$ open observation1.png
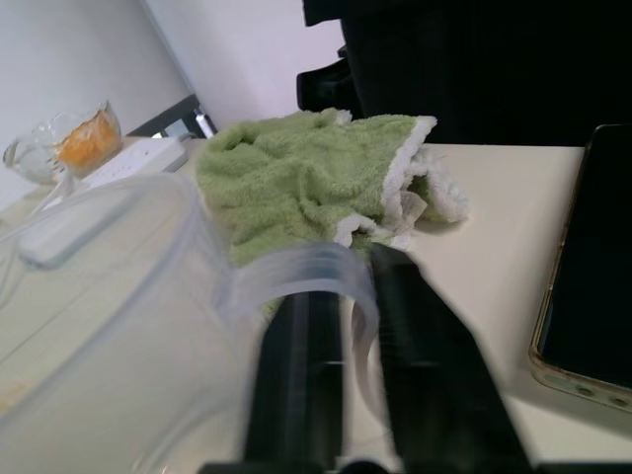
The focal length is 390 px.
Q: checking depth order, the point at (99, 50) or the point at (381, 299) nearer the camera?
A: The point at (381, 299)
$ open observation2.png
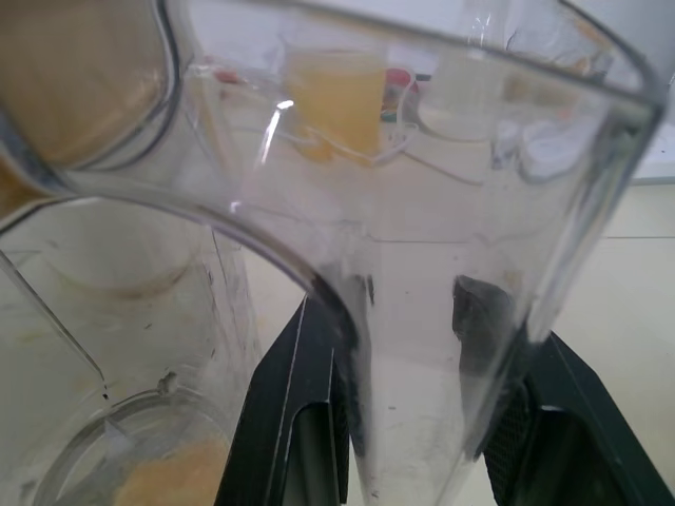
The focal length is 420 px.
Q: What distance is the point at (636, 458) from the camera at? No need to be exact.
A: Around 62mm
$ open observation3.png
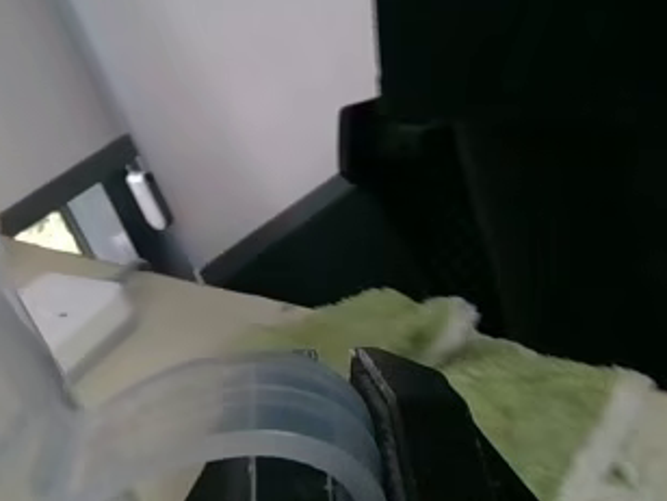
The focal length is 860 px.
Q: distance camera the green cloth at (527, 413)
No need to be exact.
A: Around 289mm
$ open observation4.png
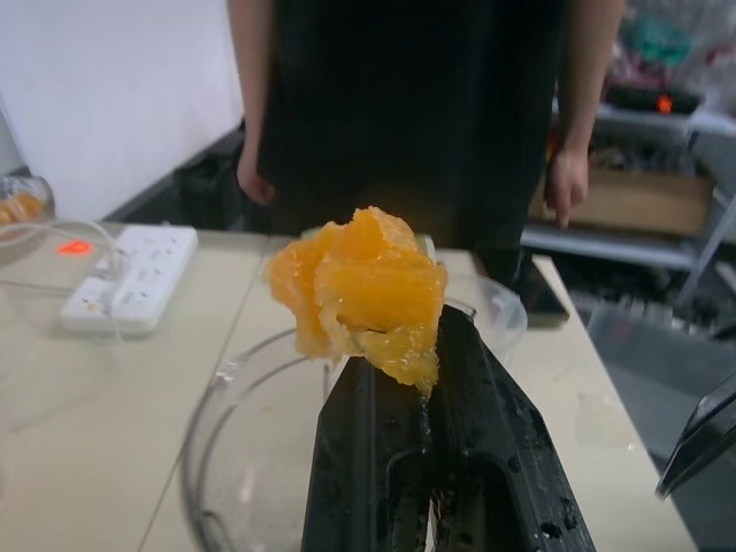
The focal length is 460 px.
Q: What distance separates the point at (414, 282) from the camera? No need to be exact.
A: Around 74mm
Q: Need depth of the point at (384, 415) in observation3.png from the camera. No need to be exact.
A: Around 79mm
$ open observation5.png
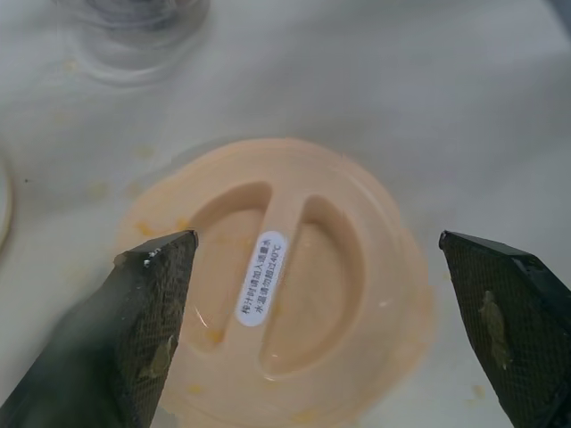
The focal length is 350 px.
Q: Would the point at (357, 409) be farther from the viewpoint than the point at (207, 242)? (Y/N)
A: N
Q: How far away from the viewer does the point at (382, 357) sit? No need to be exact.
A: Around 141mm
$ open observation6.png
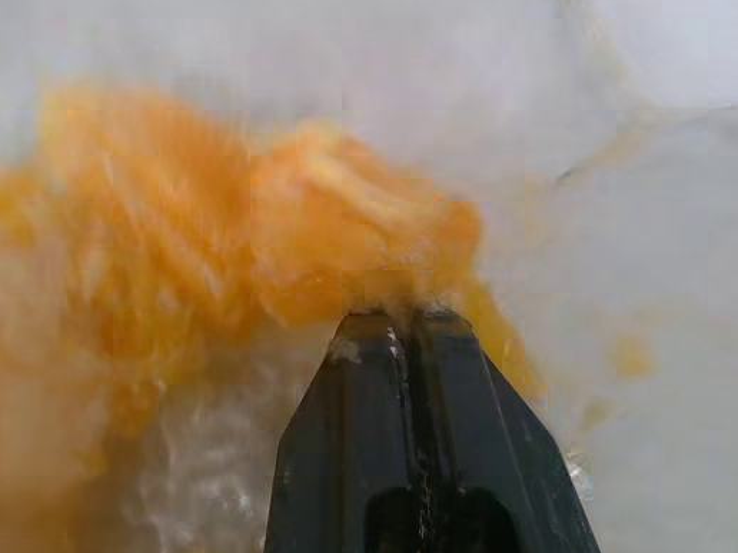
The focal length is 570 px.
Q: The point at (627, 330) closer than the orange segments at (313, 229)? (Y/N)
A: N
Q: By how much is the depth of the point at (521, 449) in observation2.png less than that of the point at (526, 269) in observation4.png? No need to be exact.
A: 513mm
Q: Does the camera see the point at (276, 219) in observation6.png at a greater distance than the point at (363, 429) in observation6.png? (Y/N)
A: Y
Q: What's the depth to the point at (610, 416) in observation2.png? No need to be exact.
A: Around 66mm
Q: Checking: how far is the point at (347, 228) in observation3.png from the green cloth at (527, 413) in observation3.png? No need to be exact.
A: Around 629mm
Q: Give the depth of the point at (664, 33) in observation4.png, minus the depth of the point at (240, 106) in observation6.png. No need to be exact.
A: 1058mm
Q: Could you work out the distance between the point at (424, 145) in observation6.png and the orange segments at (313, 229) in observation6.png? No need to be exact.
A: Around 66mm
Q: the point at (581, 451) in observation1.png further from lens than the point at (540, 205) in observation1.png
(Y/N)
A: N
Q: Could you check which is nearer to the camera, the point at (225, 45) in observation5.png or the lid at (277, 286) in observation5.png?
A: The lid at (277, 286) in observation5.png
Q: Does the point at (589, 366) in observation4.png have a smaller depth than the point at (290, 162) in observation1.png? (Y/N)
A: N
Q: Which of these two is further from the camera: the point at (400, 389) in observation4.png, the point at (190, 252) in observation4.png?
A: The point at (190, 252) in observation4.png
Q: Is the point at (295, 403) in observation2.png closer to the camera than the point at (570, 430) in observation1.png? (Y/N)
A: Y
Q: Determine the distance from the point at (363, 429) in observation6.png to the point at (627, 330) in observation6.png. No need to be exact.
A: Around 93mm
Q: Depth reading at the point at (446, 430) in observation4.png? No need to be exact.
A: Around 63mm
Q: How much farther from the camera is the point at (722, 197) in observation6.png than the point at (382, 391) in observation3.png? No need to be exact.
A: 75mm
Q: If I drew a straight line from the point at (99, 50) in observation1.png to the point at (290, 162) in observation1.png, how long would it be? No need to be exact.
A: Around 764mm
